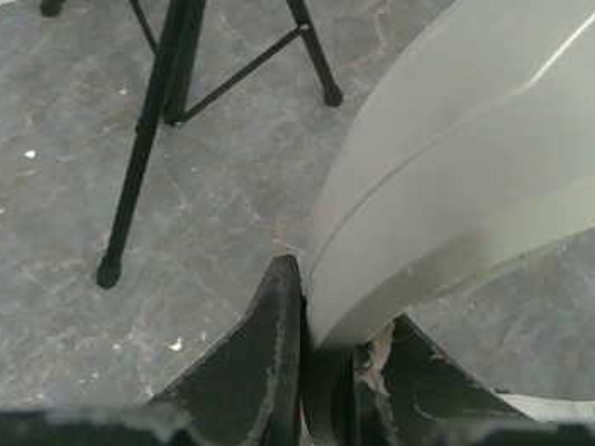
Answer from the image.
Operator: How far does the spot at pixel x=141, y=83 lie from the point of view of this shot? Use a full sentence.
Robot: The camera sees the spot at pixel x=141, y=83 at a depth of 672 millimeters.
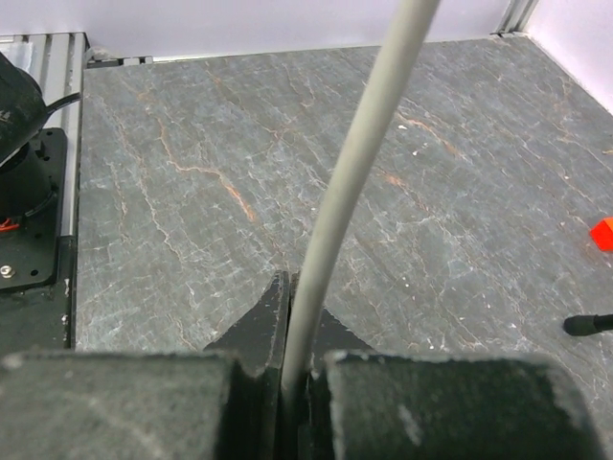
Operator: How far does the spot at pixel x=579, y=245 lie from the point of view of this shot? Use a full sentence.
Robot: The camera sees the spot at pixel x=579, y=245 at a depth of 445 millimeters.
